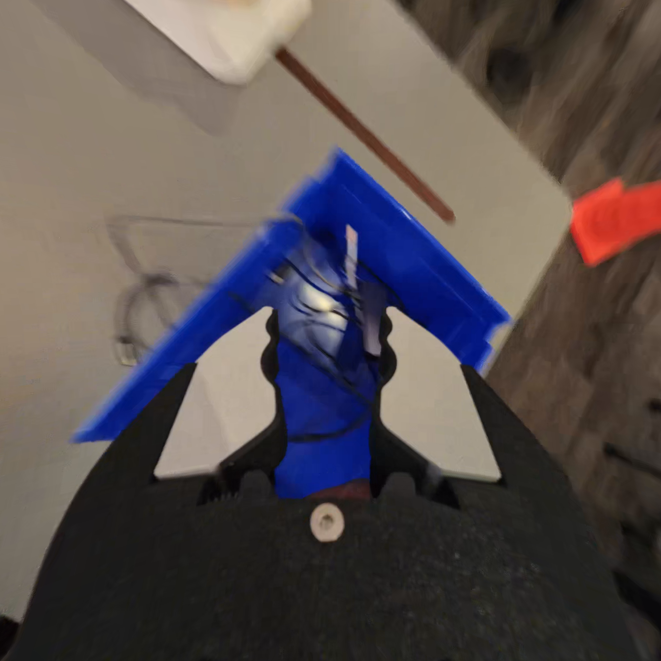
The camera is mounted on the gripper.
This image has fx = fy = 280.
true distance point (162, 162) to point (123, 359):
0.201 m
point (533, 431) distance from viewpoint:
1.272 m
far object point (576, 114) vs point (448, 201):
Point (576, 114)
